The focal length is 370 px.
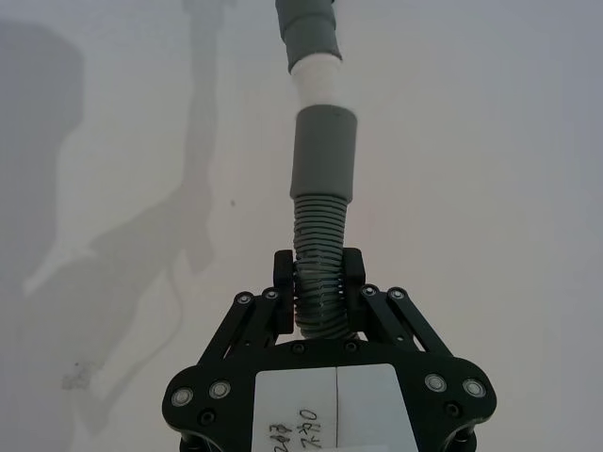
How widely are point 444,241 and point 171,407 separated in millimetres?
344

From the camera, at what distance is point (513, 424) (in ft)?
1.266

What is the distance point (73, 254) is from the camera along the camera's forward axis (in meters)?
0.214

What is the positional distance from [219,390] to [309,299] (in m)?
0.065

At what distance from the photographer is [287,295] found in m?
0.156

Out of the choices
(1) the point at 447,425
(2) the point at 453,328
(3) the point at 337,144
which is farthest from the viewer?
(2) the point at 453,328

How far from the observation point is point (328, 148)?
0.172 metres

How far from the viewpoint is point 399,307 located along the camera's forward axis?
0.143 m

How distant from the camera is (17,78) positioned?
0.654 feet

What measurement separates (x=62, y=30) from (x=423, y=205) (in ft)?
1.074

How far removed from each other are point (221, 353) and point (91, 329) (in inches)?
5.43

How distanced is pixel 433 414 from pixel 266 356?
0.049 meters

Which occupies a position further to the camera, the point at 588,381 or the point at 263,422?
the point at 588,381

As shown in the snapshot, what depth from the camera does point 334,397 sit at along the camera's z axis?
9.8 cm

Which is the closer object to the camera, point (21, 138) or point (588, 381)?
point (21, 138)

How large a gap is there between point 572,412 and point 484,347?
0.122 m

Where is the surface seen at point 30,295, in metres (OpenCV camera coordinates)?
(-0.147, 0.038, 0.201)

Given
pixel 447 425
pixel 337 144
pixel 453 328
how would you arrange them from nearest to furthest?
1. pixel 447 425
2. pixel 337 144
3. pixel 453 328

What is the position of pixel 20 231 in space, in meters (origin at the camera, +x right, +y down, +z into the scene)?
(-0.151, 0.003, 0.198)

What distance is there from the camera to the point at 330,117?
0.573ft

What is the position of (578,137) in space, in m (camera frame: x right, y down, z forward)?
(0.309, -0.099, 0.408)

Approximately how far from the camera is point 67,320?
21.1 centimetres

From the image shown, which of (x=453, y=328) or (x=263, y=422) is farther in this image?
(x=453, y=328)
